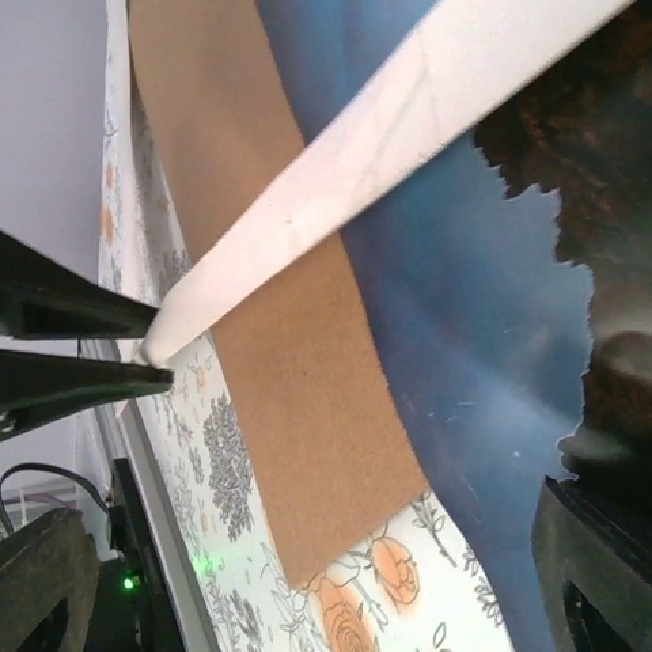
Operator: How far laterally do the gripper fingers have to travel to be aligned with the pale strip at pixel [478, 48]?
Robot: 3 centimetres to the right, approximately.
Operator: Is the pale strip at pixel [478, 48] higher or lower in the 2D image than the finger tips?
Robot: In the 2D image, the pale strip at pixel [478, 48] appears higher than the finger tips.
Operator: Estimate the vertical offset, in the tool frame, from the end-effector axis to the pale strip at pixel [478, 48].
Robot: It's 7 centimetres up in the gripper's frame.
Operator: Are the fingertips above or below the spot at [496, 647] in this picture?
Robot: The fingertips appear above the spot at [496, 647] in the picture.
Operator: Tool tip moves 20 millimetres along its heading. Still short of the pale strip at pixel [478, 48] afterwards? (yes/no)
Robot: yes
